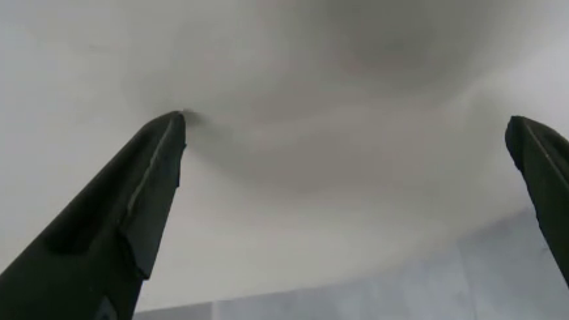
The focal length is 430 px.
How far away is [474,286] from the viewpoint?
632 millimetres

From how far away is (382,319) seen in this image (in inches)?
28.41

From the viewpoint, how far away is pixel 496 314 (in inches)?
23.90

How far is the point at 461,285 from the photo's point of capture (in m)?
0.645

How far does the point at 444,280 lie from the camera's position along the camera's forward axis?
66.1cm

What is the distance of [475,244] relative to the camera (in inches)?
25.15

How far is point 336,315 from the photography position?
2.562 ft

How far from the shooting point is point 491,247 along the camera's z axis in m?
0.621

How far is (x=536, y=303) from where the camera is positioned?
574 millimetres
